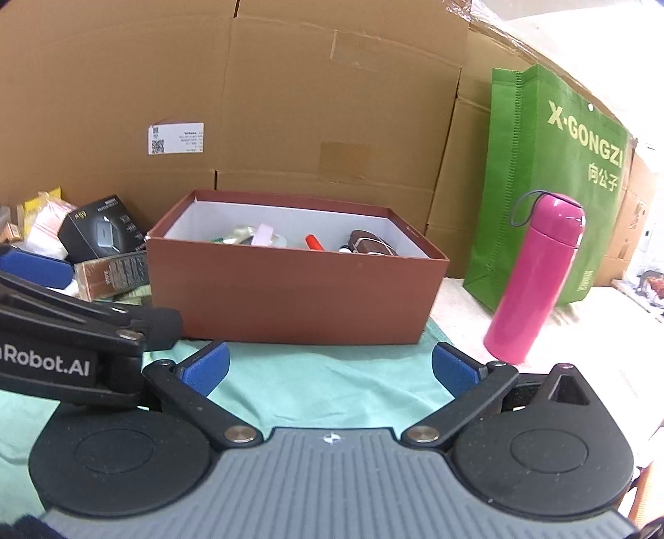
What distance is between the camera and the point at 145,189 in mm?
359

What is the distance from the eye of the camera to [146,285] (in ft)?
0.990

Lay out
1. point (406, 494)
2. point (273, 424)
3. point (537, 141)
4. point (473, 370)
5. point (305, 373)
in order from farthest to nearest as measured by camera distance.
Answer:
1. point (537, 141)
2. point (305, 373)
3. point (273, 424)
4. point (473, 370)
5. point (406, 494)

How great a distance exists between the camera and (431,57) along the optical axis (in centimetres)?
35.4

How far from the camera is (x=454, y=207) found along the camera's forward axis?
0.487 meters

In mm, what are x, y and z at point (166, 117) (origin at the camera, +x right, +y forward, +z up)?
(-220, 321, 205)

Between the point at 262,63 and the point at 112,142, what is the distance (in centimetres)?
23.0

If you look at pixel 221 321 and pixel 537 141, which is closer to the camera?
pixel 221 321

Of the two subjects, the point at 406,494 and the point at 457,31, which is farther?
the point at 457,31

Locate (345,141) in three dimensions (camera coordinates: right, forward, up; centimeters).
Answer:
(1.3, 39.9, 18.3)

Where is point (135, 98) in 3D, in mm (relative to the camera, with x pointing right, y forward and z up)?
(-263, 294, 231)

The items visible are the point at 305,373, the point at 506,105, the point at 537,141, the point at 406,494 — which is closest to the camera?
the point at 406,494

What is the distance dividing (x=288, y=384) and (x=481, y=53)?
1.759ft

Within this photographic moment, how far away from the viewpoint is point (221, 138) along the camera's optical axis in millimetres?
357

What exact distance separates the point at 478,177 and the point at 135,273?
0.523 metres

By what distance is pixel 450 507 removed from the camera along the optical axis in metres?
0.037

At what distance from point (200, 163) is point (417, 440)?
41.0 centimetres

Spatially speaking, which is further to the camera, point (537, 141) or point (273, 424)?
point (537, 141)

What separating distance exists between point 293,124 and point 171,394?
380 millimetres

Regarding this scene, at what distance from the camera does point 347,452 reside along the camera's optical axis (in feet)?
0.170

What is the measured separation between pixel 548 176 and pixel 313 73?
33.5cm

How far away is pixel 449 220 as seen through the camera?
1.630ft

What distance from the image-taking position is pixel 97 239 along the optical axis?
279mm
